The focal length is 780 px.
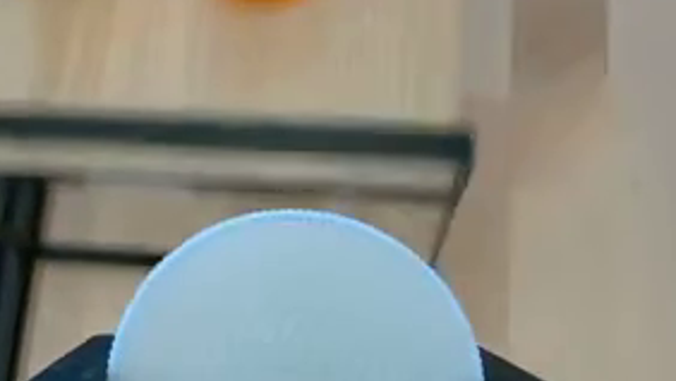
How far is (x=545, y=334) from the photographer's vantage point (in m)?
0.380

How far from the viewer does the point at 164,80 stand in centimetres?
26.7

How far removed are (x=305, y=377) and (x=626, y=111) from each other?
360mm

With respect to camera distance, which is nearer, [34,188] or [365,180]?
[365,180]

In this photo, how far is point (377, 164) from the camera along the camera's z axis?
23.5cm

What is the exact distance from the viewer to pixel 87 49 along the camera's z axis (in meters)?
0.272

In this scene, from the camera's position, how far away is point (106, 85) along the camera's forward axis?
0.874ft

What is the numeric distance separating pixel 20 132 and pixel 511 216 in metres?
0.248

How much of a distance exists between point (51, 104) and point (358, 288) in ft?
0.665

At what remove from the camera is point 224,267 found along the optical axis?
0.309 ft

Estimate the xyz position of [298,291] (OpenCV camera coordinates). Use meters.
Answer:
(-0.005, 0.012, 0.094)

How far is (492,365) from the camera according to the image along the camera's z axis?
0.096 metres

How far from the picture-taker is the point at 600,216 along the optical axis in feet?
1.306

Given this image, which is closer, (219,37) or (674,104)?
(219,37)

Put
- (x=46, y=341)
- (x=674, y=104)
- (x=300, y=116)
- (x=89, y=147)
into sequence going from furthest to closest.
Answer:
(x=674, y=104) → (x=46, y=341) → (x=300, y=116) → (x=89, y=147)

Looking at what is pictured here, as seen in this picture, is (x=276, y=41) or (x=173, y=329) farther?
(x=276, y=41)

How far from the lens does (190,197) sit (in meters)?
0.402

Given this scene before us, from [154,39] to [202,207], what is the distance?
0.142m

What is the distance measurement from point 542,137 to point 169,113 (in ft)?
0.715

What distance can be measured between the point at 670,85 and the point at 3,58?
0.321 m

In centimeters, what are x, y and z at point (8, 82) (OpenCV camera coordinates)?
(-11.8, -3.9, 26.7)

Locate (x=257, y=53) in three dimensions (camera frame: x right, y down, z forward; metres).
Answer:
(-0.029, -0.047, 0.270)

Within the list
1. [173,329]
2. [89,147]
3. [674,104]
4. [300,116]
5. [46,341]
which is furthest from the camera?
[674,104]
